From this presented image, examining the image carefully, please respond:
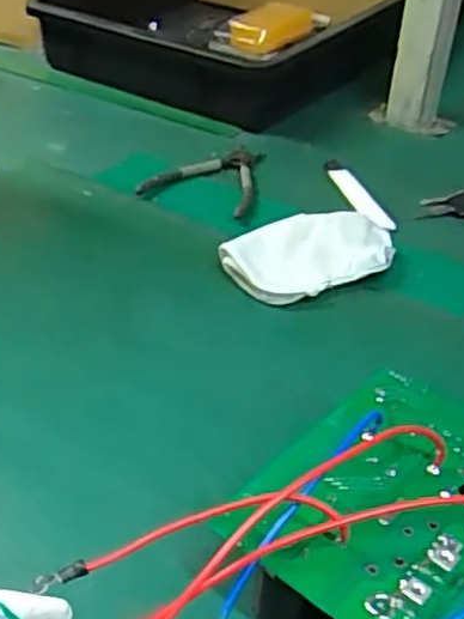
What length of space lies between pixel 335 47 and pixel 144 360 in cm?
52.5

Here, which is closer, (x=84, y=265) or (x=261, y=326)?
(x=261, y=326)

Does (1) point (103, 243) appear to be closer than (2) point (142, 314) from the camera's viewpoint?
No

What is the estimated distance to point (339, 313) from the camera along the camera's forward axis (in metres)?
0.595

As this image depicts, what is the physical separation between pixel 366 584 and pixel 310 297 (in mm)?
293

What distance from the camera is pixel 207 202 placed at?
718 millimetres

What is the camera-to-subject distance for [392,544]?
35.3cm

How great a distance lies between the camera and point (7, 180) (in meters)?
0.753

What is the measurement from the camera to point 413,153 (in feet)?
2.777

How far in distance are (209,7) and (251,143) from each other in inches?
17.04

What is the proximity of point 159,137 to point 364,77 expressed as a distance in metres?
0.254

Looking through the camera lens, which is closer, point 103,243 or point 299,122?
point 103,243

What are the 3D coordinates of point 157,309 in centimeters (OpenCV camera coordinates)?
(-5.8, 0.1, 58.8)

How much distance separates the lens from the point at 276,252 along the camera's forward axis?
0.621 metres

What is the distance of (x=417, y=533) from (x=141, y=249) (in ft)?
1.237

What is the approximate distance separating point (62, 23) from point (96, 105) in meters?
0.100

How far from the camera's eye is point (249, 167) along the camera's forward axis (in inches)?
30.25

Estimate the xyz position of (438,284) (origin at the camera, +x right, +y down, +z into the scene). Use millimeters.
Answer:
(162, -17, 634)

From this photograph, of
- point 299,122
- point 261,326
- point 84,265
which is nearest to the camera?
point 261,326

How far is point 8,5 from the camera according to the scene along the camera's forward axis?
3.382ft

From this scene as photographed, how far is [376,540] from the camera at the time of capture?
35.5 centimetres

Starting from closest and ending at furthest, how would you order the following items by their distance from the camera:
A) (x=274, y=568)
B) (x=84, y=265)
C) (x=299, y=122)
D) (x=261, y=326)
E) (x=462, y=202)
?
(x=274, y=568)
(x=261, y=326)
(x=84, y=265)
(x=462, y=202)
(x=299, y=122)

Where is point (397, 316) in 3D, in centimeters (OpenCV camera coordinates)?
(12.3, 0.8, 59.2)
